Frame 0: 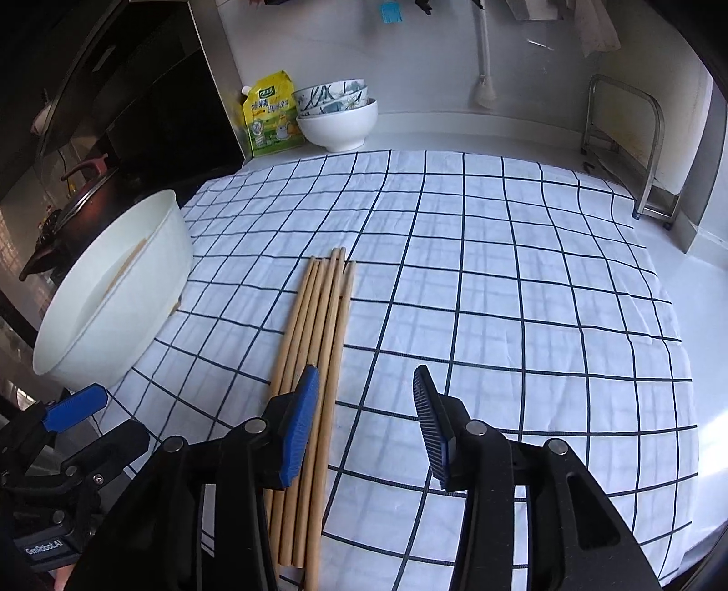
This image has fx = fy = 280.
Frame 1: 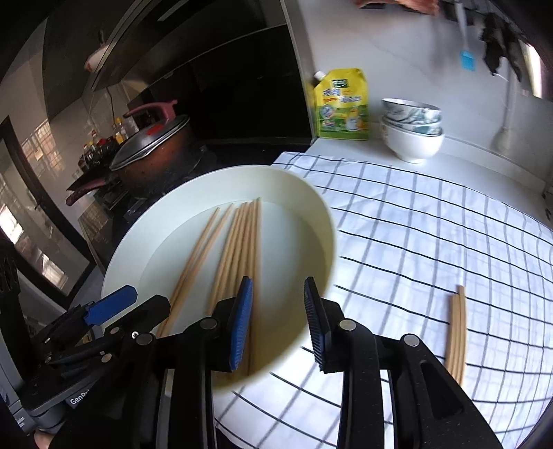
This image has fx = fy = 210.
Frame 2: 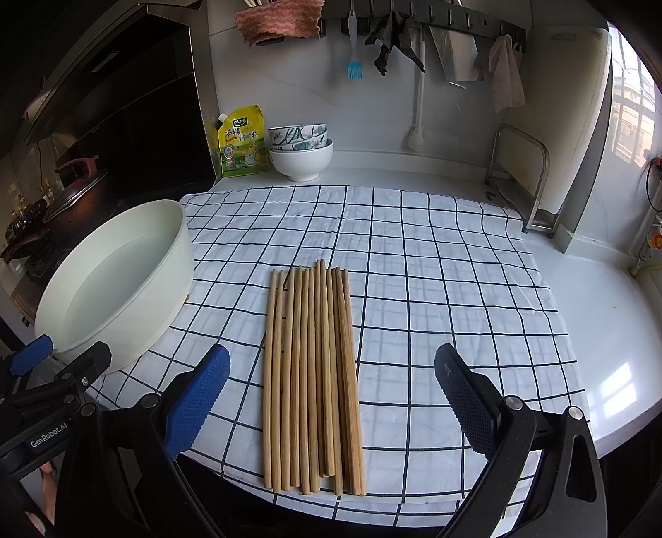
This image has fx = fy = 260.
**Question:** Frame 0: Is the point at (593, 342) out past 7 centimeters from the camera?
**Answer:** Yes

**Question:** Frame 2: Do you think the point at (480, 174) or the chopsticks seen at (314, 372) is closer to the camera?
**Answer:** Pretty sure it's the chopsticks seen at (314, 372).

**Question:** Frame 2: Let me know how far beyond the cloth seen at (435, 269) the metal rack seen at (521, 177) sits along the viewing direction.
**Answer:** 5.9 centimeters farther.

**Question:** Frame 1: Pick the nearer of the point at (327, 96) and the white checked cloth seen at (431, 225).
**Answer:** That's the white checked cloth seen at (431, 225).

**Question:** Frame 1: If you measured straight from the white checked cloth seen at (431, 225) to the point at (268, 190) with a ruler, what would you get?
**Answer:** That's roughly 24.7 centimeters.

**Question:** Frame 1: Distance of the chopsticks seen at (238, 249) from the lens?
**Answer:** Its depth is about 26.4 centimeters.

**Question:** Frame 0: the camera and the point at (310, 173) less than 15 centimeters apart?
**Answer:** No

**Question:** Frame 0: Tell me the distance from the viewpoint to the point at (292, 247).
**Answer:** It's about 26.8 centimeters away.

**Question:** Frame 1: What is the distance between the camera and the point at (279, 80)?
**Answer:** Somewhere near 38.9 centimeters.

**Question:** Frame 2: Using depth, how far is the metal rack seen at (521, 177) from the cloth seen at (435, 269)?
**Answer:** My estimate is 31.3 centimeters.

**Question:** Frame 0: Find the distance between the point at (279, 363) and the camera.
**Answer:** 18.1 centimeters or so.

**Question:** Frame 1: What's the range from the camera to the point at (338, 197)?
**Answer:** Somewhere near 32.7 centimeters.

